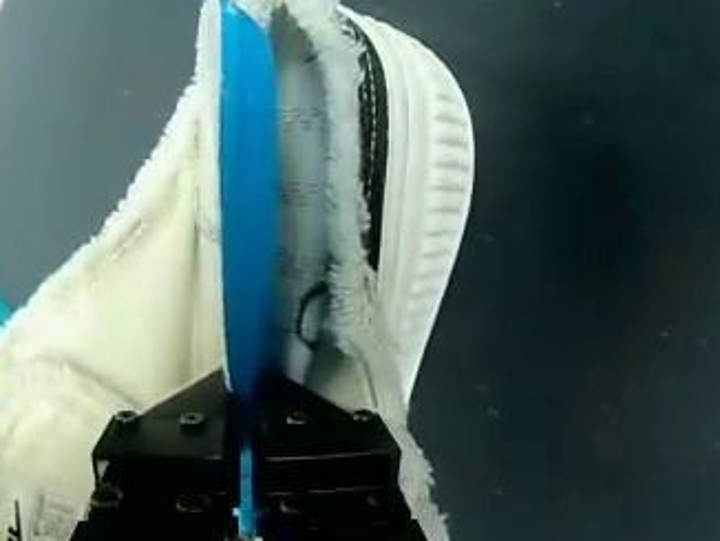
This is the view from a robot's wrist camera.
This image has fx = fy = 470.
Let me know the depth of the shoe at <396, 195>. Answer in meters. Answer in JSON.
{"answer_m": 0.106}
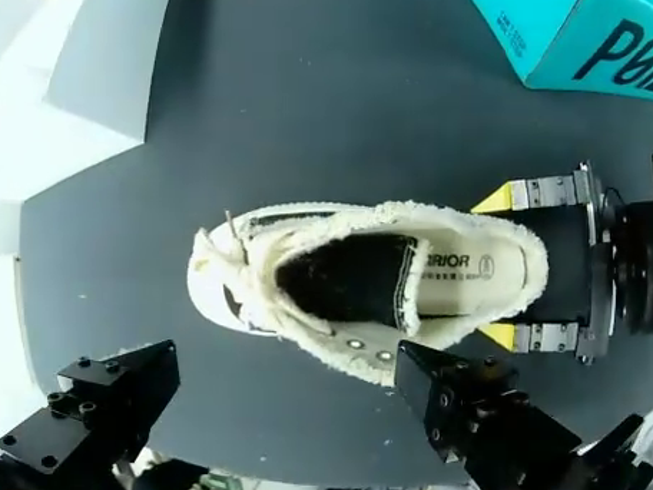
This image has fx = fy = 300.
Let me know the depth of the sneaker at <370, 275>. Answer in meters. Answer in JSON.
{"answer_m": 0.199}
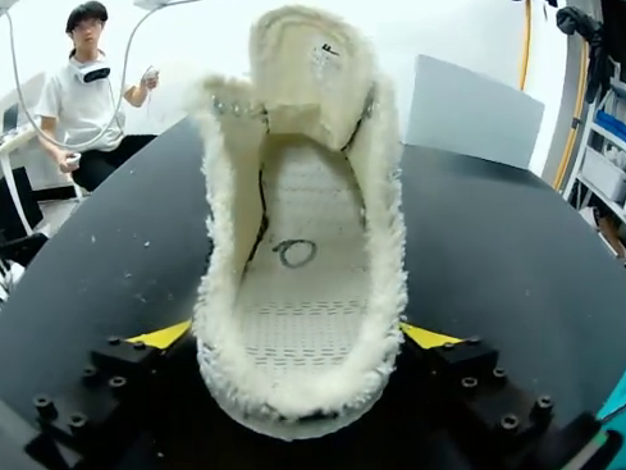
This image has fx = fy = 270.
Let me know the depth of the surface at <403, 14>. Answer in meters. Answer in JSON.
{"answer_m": 1.053}
